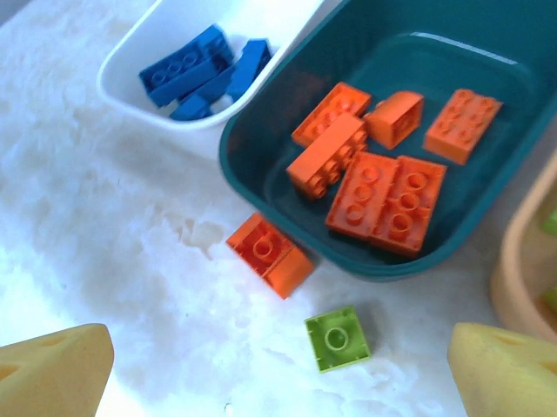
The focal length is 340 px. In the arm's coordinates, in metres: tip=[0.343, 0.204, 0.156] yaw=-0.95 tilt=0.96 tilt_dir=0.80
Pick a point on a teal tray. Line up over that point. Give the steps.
Teal tray: at (261, 174)
Where the gripper would land: (329, 368)
Gap right in the image ≈ -0.044 m
Gap up in the image ≈ 0.143 m
Image right, in the arm's axes = (cos(yaw), sin(yaw)) = (cos(-0.95), sin(-0.95)) = (0.582, -0.813)
Image up, in the arm's axes = (-sin(yaw), cos(yaw)) = (0.813, 0.582)
Move = gap right × image right + gap up × image up = -0.044 × (0.582, -0.813) + 0.143 × (0.813, 0.582) = (0.091, 0.119) m
Goal = tip + move = (0.343, 0.204) + (0.091, 0.119) = (0.434, 0.323) m
Distance to move = √(0.091² + 0.119²) = 0.150 m
Lined up to begin with (within 0.02 m)? 0.150 ≥ 0.02, so no
